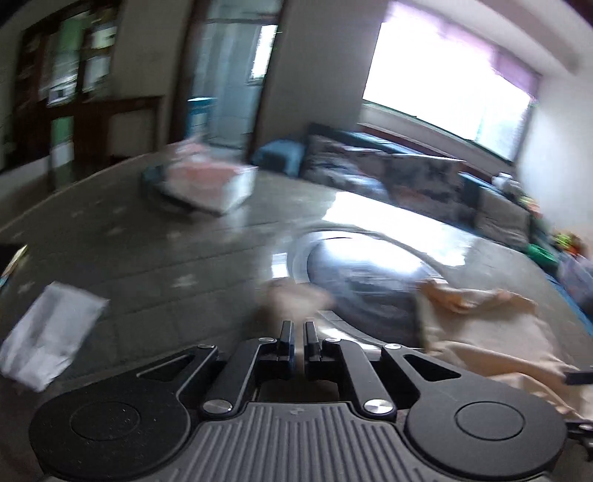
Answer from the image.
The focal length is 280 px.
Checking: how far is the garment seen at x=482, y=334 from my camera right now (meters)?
Roughly 0.29 m.
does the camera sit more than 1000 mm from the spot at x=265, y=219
no
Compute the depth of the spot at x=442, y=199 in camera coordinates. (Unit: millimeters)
Somewhere near 1847 mm.
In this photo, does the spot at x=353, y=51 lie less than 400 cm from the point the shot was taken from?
yes
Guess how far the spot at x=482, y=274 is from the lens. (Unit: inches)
18 in from the camera.
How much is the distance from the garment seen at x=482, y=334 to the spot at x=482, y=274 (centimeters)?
Somewhere around 21 cm.
